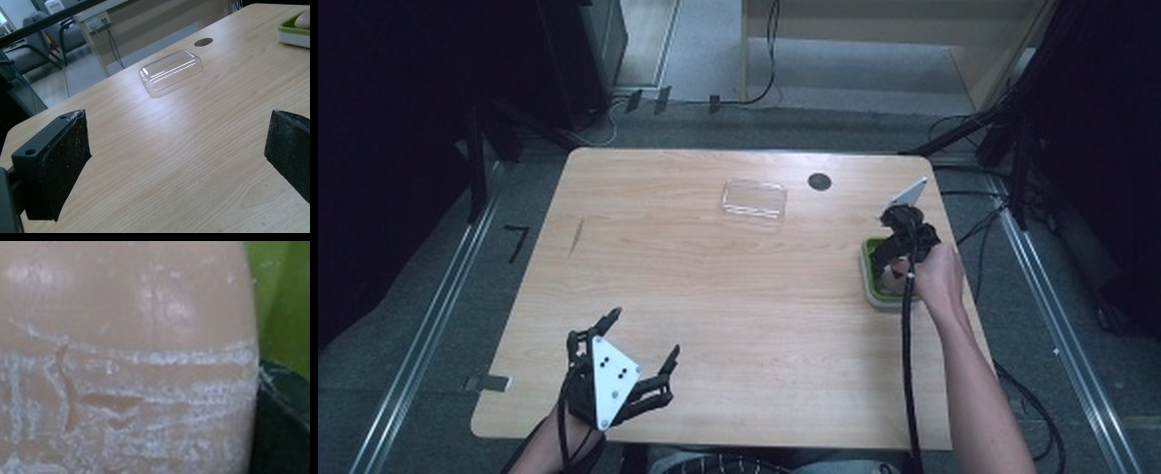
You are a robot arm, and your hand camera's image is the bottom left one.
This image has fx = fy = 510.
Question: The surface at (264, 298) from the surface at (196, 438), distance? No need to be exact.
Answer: About 6 centimetres.

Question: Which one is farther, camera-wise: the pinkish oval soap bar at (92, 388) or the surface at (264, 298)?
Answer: It's the surface at (264, 298).

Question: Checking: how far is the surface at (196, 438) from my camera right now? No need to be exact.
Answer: Close to 7 centimetres.

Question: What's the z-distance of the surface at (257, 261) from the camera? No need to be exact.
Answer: It's roughly 12 centimetres from the lens.

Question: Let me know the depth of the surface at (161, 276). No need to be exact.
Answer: 7 centimetres from the camera.

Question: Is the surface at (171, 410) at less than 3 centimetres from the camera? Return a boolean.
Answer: False

